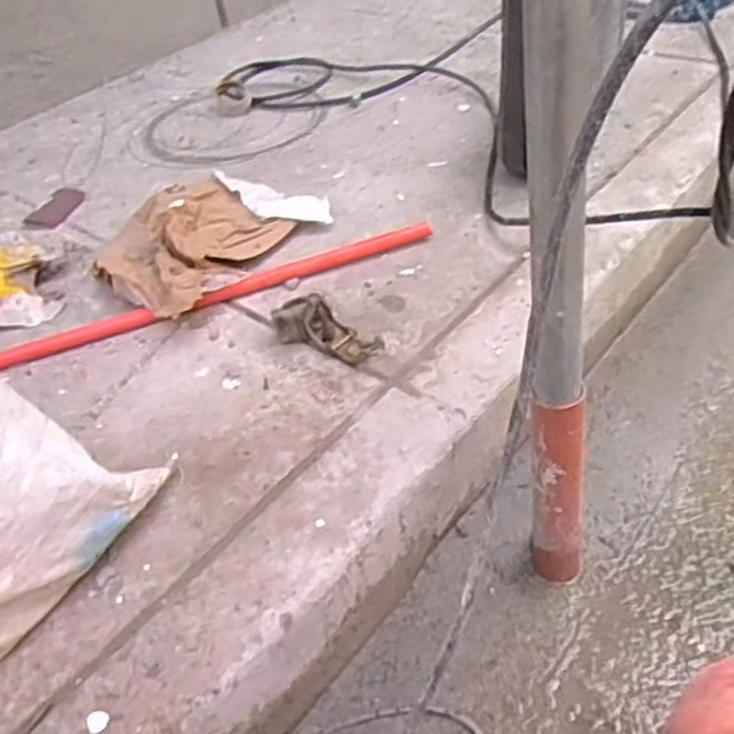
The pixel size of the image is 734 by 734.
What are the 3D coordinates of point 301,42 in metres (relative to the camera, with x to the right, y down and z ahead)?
(-0.167, -0.834, 1.865)

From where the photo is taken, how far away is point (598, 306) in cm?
109.5

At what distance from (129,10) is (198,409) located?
4.201 ft

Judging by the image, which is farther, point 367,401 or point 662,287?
point 662,287

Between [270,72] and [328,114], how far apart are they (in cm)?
27.7

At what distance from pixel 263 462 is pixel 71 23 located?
134.2 centimetres

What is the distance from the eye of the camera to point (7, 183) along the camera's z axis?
1.47 meters

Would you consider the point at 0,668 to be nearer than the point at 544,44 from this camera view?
No

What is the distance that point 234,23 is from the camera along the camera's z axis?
2.00 meters

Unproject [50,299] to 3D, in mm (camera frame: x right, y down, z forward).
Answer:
(-492, -105, 1130)

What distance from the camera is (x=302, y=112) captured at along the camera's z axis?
1.58 metres

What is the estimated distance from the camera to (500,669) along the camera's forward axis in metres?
0.83

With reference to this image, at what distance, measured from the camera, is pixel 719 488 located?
979 mm

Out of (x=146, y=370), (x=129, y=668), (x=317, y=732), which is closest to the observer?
(x=129, y=668)

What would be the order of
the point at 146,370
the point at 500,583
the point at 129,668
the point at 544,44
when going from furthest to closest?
the point at 146,370 → the point at 500,583 → the point at 129,668 → the point at 544,44

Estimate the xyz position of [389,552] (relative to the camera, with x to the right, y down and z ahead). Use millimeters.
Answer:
(26, 214, 837)

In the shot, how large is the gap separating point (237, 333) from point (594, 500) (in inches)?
21.63

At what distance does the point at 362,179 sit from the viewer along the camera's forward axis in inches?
52.87

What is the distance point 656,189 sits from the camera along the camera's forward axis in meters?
1.21

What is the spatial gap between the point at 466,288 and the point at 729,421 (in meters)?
0.43

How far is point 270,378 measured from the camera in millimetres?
978

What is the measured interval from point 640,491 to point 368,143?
854mm

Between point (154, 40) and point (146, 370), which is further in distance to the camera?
point (154, 40)
